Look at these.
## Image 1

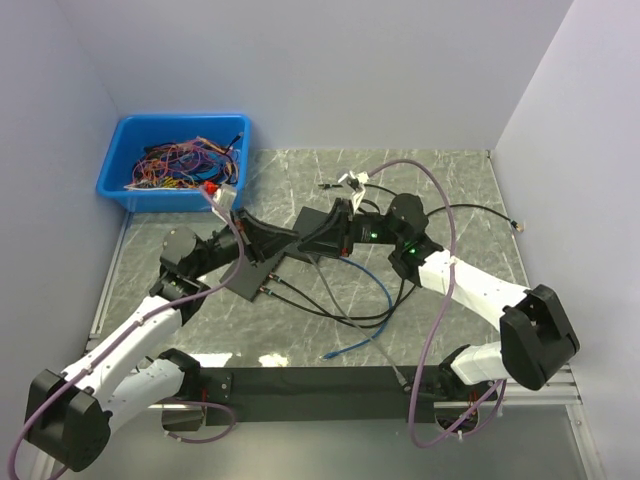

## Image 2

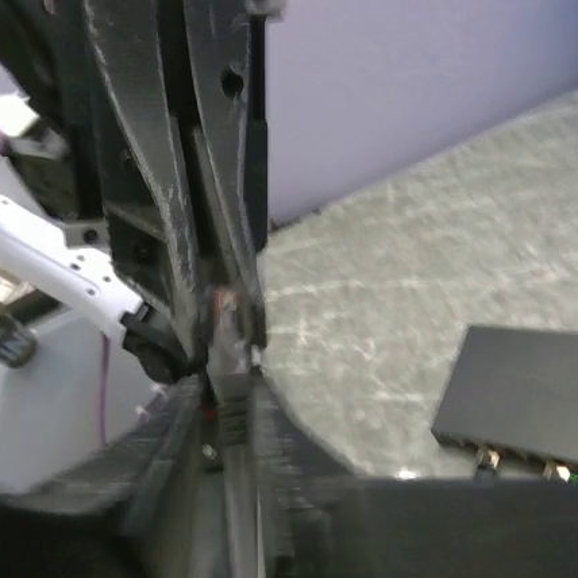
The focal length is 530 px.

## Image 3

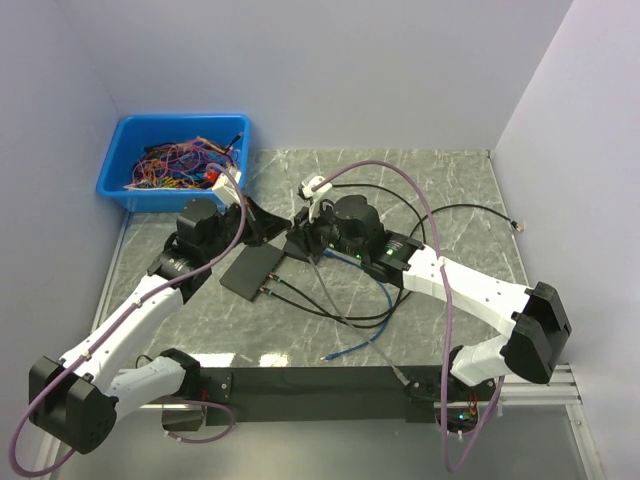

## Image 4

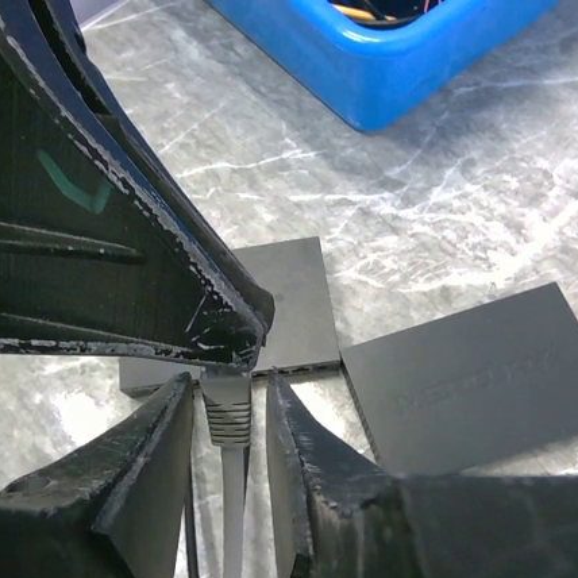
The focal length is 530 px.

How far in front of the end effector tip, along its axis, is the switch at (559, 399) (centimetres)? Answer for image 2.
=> 11.0 cm.
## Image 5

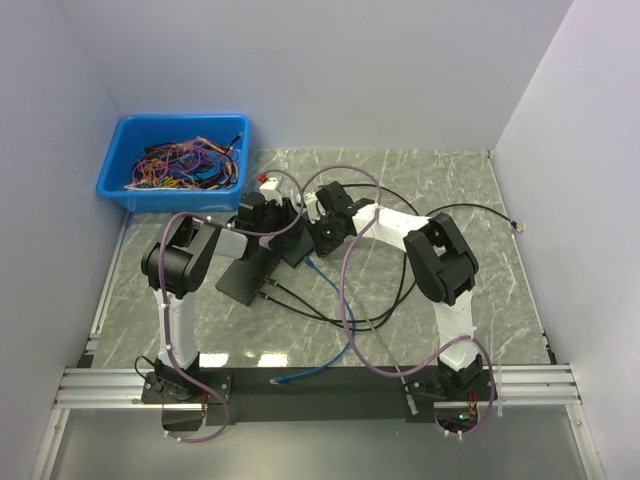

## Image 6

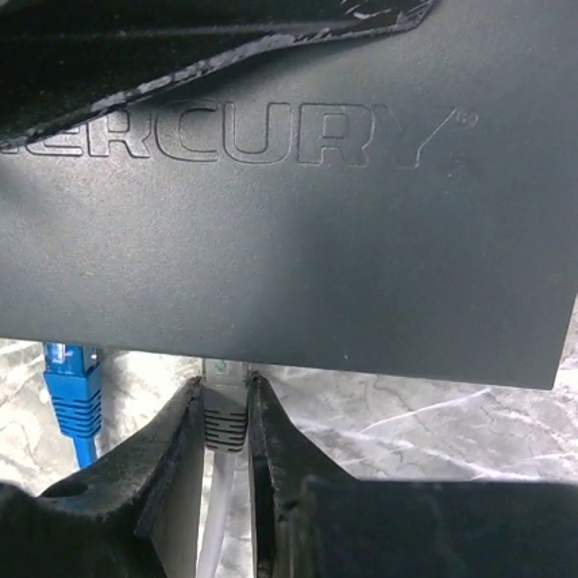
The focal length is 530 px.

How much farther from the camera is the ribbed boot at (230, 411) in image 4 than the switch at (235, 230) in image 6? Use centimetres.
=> 2.7 cm.
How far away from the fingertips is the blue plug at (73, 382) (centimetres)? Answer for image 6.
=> 4.2 cm.
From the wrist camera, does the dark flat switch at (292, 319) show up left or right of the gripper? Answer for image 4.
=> Right.
